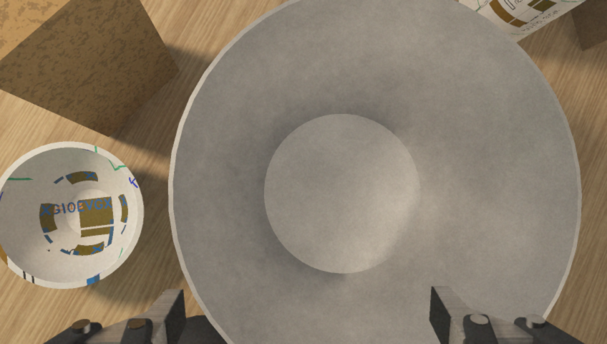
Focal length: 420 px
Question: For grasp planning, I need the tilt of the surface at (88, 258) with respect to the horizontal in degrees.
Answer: approximately 52°

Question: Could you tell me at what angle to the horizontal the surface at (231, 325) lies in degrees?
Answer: approximately 75°

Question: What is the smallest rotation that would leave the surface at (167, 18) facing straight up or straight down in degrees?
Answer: approximately 0°

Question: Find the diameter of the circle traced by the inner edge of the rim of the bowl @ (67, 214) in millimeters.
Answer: approximately 87 millimeters

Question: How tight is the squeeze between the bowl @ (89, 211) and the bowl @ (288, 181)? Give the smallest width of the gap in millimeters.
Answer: approximately 51 millimeters

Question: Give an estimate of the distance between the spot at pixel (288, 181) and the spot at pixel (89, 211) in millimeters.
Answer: approximately 149 millimeters

